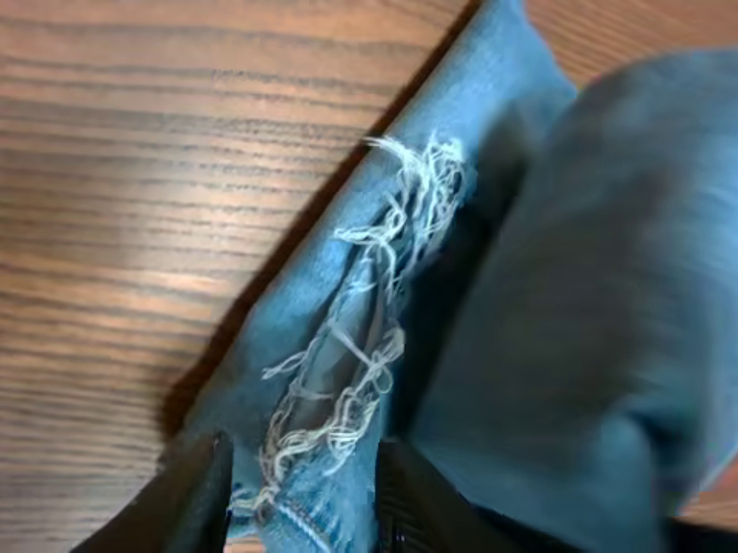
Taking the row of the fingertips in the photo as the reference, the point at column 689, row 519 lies below it.
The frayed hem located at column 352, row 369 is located 3 inches from the end effector's fingertips.
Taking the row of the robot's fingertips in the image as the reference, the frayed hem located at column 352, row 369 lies above it.
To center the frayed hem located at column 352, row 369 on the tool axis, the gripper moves 1 inch right and 1 inch down.
